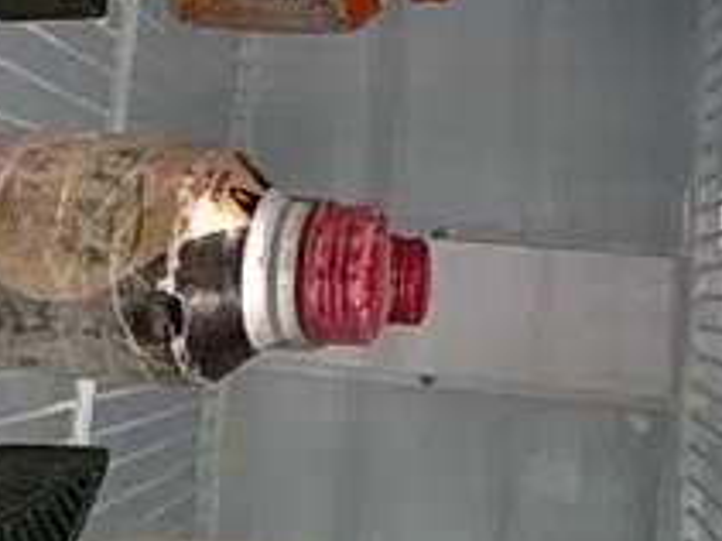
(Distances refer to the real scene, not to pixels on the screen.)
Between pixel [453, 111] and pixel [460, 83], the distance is 1.8 cm.
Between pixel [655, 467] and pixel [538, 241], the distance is 15.0 cm.
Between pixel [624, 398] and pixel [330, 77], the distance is 27.2 cm.
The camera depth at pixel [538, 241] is 45.8 cm.
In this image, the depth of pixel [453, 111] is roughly 46.8 cm.
